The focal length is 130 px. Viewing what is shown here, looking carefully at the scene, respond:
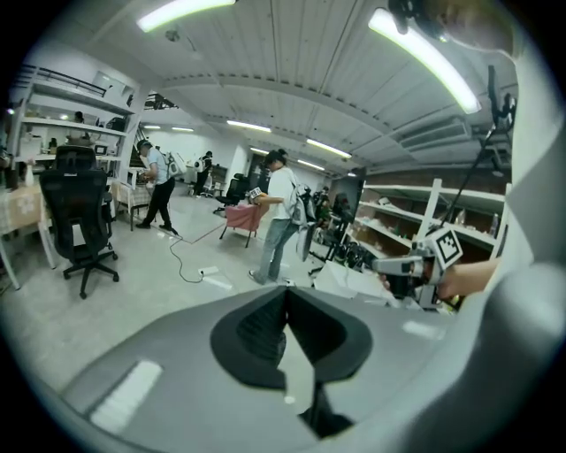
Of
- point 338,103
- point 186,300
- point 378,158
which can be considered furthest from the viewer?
point 378,158

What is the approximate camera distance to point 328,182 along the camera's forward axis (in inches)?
192.77

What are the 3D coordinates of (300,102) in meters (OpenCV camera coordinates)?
(0.326, -2.506, 2.197)

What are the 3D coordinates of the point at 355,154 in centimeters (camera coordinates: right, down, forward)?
(233.2, -224.4, 377.8)

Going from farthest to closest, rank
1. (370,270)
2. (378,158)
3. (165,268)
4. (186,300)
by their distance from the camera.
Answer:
(378,158), (370,270), (165,268), (186,300)

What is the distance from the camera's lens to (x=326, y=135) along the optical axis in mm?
3355

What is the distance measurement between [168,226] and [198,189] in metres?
3.05

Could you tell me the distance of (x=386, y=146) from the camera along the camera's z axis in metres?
2.52

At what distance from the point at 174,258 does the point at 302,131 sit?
4334mm

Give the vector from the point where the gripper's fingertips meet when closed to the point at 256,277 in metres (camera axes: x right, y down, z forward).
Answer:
(-0.345, 0.614, 1.440)

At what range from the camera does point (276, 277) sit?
1.73 m

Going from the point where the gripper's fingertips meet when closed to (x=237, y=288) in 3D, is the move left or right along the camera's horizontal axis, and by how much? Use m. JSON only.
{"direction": "left", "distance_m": 0.528}

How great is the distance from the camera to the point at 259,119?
10.949 ft

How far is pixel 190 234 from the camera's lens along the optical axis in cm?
202.9

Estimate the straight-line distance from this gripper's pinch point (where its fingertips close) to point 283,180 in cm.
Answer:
129.8

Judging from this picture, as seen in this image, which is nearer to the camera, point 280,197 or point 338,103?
point 280,197

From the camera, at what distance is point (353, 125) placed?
7.903 ft

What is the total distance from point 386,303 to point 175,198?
5588 mm

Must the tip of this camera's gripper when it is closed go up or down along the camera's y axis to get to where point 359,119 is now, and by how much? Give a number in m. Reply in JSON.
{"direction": "up", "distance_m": 1.889}

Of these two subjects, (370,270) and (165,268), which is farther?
(370,270)

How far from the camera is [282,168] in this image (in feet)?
4.46

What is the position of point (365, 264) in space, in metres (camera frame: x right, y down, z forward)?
(1.848, 0.938, 2.698)

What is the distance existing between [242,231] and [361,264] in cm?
262.1

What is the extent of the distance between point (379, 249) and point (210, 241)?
10.587 ft

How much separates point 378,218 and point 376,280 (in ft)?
6.89

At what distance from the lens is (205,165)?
13.081 feet

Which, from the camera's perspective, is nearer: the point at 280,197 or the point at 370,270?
the point at 280,197
